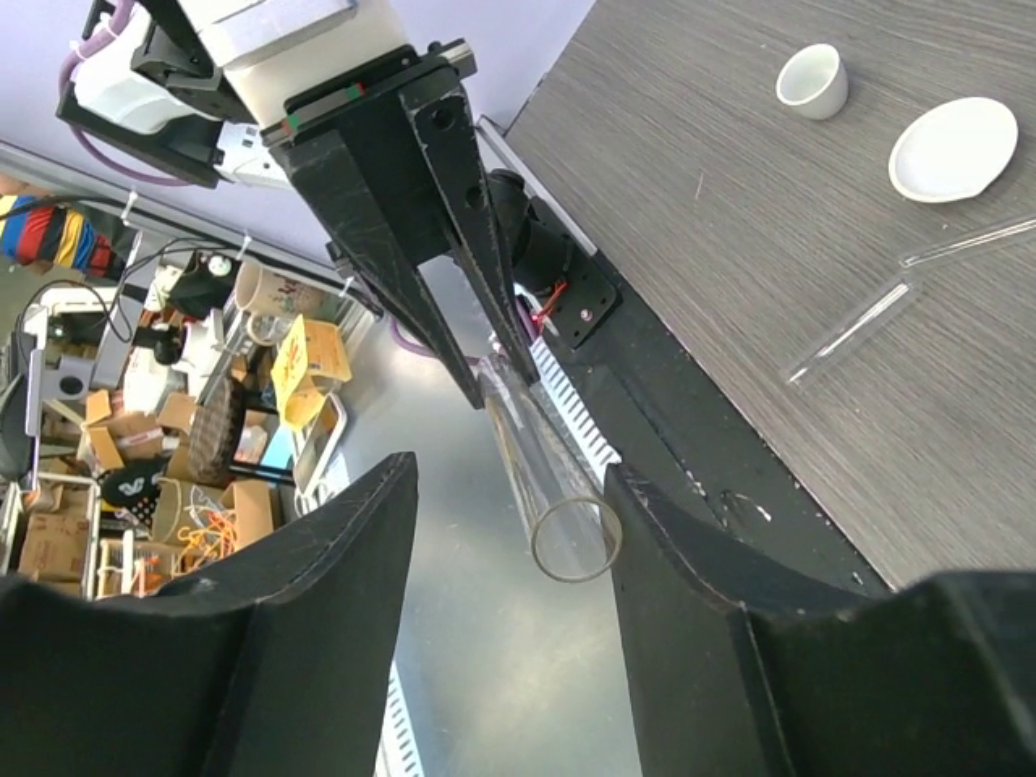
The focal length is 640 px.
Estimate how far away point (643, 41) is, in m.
0.633
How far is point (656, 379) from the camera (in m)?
0.525
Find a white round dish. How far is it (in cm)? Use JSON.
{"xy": [962, 144], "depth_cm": 37.9}
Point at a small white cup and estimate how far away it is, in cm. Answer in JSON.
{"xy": [811, 81], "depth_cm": 46.0}
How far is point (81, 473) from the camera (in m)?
4.803
